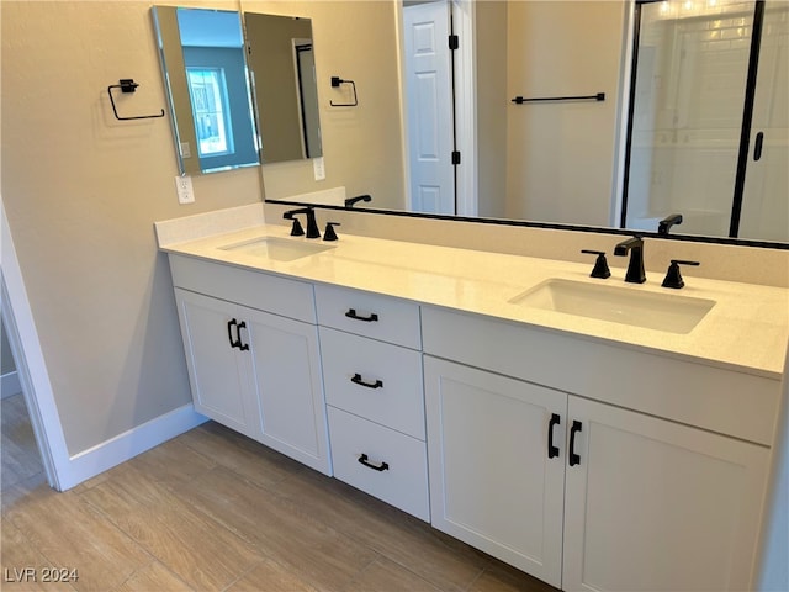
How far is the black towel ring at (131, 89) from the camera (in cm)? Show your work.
Edge pixels: (111, 110), (164, 110)
Physical size ≈ 20.4 cm
Size in pixels = 164 - 111 = 53 px
Focal length ≈ 570 px
Depth = focal length * physical size / size in pixels = 570 * 20.4 / 53 = 219.4 cm
